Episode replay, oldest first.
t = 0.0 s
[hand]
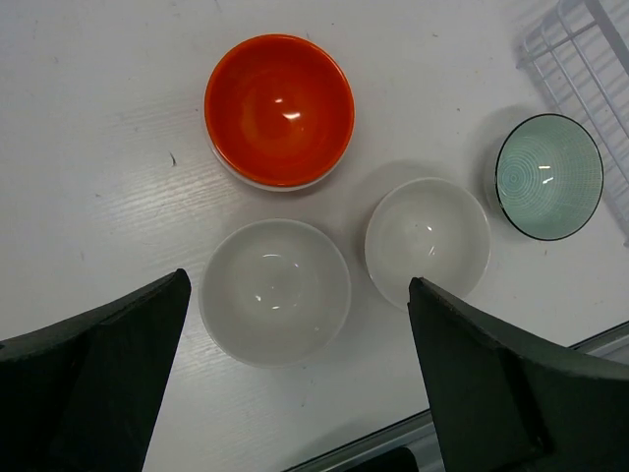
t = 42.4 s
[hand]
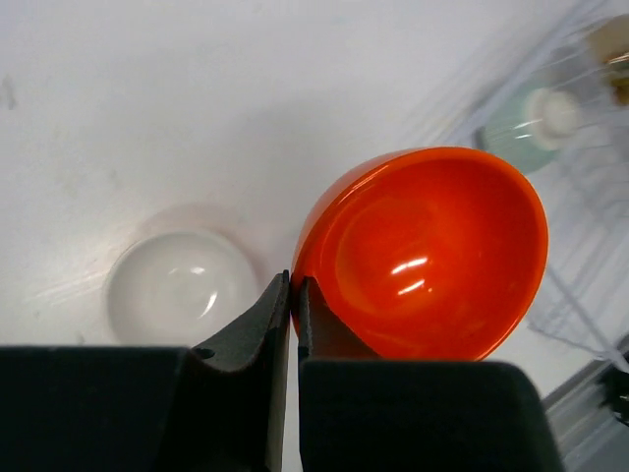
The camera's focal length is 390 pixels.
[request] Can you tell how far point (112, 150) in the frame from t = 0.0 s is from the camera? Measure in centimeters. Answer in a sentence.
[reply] It's about 32.4 centimeters away.
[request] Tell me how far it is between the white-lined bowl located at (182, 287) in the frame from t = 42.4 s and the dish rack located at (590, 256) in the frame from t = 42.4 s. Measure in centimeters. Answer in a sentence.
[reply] It's about 53.5 centimeters.
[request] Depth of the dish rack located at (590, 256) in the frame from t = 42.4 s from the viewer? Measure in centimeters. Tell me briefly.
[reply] Somewhere near 52.8 centimeters.
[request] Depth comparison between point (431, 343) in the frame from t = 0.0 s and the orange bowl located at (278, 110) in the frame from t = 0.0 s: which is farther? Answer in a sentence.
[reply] I'd go with the orange bowl located at (278, 110) in the frame from t = 0.0 s.
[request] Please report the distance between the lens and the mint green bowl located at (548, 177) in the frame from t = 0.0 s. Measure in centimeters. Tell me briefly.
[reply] Maybe 38.8 centimeters.
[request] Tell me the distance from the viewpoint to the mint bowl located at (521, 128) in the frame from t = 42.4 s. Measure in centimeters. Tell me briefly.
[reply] Looks like 41.4 centimeters.
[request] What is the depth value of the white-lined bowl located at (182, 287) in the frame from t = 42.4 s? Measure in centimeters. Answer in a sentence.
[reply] I'd say 33.3 centimeters.
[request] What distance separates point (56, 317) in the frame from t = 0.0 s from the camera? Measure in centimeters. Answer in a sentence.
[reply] The camera is 32.2 centimeters from point (56, 317) in the frame from t = 0.0 s.
